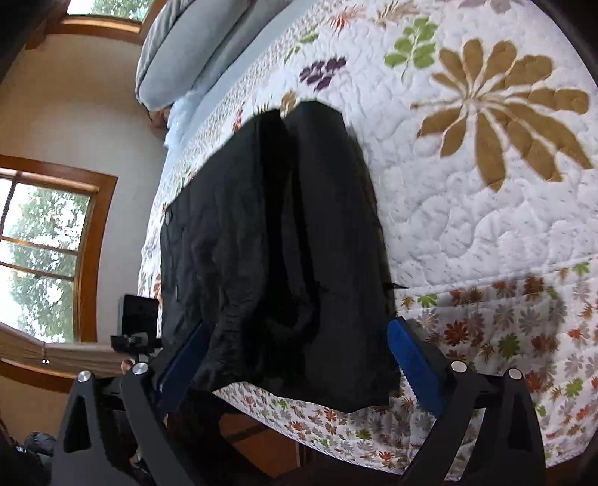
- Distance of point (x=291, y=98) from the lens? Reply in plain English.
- 25.7 cm from the camera.
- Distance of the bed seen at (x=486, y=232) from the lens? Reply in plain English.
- 9.2 cm from the camera.
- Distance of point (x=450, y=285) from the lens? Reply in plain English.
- 10.6 cm from the camera.
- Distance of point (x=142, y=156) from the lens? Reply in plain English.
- 147.0 cm from the camera.
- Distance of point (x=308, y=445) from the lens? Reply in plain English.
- 17.6 cm from the camera.
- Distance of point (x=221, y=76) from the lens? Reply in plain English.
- 68.0 cm from the camera.
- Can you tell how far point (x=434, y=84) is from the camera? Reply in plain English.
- Roughly 11.2 cm.
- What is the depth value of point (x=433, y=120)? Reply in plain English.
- Point (x=433, y=120) sits about 11.6 cm away.
